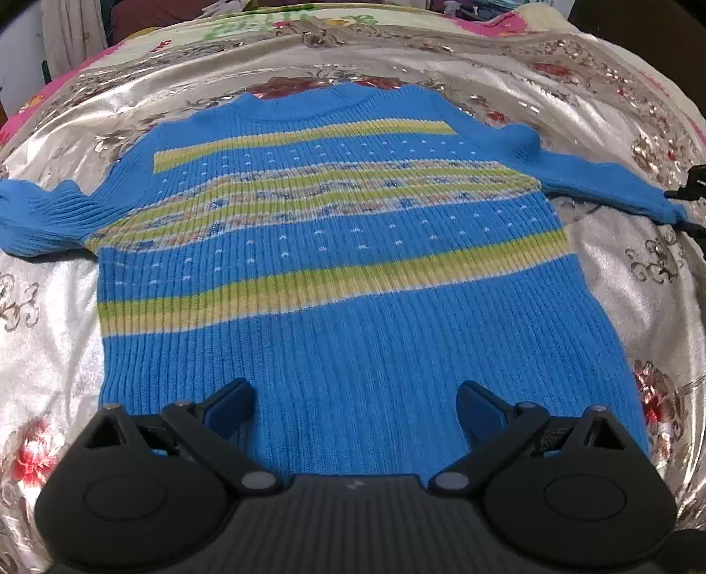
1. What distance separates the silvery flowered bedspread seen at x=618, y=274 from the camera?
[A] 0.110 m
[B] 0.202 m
B
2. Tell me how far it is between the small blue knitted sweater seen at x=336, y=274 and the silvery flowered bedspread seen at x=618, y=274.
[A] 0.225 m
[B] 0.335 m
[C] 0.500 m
A
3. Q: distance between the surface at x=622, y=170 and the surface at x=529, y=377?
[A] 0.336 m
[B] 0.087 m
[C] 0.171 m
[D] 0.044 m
A
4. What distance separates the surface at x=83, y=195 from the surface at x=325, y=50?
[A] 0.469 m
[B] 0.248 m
A
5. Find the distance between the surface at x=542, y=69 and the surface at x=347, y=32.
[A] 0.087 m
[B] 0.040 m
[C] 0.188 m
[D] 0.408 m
D
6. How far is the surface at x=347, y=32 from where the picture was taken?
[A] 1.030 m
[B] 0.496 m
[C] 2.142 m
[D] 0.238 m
B
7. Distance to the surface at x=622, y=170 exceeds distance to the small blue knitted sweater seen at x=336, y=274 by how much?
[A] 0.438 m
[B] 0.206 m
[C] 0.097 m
C
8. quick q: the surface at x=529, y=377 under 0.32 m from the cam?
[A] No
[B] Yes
B
